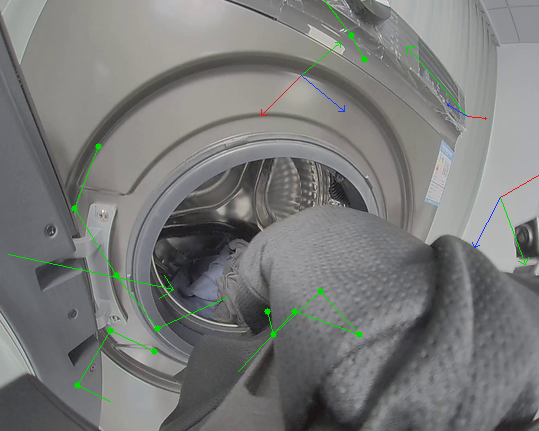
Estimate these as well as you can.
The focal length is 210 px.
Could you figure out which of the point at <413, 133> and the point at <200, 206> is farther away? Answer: The point at <200, 206>.
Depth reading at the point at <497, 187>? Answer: 135.6 cm.
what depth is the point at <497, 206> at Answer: 135.2 cm.
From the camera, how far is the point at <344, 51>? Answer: 16.1 cm.
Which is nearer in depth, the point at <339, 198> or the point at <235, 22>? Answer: The point at <235, 22>.
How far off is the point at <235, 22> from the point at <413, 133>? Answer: 25.0 cm.
